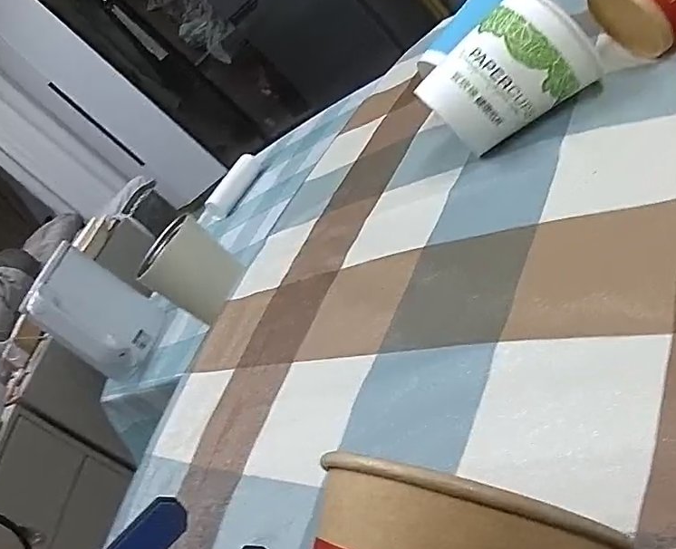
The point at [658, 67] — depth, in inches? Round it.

Roughly 10 in

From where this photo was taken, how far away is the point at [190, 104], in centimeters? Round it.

Roughly 270 cm

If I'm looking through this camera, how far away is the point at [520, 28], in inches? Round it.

Roughly 10 in

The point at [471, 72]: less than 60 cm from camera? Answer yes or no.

Yes

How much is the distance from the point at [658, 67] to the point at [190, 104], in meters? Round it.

Roughly 2.72 m

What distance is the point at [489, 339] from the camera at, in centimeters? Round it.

Roughly 20 cm

